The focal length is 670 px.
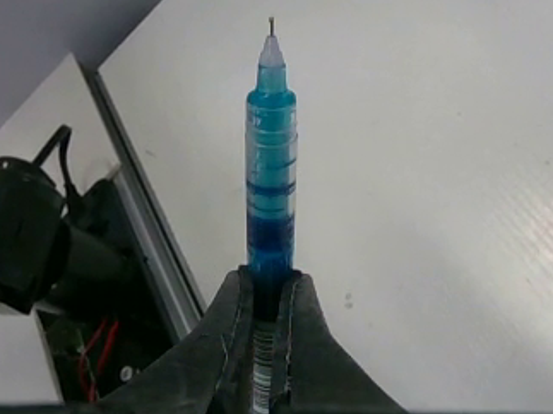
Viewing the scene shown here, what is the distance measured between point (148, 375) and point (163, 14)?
0.579 m

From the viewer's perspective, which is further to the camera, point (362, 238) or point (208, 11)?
point (208, 11)

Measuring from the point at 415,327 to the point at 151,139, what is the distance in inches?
11.67

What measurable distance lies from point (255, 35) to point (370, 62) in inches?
4.84

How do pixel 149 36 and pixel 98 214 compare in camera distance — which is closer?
pixel 98 214

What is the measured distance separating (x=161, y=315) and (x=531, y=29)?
29.3cm

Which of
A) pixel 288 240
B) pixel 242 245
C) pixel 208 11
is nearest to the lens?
pixel 288 240

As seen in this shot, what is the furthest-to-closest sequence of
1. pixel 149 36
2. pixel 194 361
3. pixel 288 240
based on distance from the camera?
pixel 149 36 > pixel 288 240 > pixel 194 361

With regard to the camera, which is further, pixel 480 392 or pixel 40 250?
pixel 40 250

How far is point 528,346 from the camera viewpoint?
12.29 inches

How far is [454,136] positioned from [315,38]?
0.151 meters

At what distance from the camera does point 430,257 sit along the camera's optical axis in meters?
0.361

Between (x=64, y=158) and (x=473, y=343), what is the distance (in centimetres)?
37.1

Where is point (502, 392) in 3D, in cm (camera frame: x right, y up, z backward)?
(10.6, -8.7, -31.1)

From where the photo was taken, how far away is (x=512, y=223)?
1.117 feet

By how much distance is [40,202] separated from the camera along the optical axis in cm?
41.3

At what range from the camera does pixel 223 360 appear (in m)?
0.095

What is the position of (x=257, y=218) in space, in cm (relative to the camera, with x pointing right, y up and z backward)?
(-0.4, -0.2, -13.4)

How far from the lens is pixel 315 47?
1.586ft

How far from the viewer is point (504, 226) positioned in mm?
343

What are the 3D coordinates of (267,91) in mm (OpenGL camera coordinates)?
(-1, 21, -122)

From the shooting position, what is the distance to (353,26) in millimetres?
469

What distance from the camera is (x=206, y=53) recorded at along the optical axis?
56.0cm
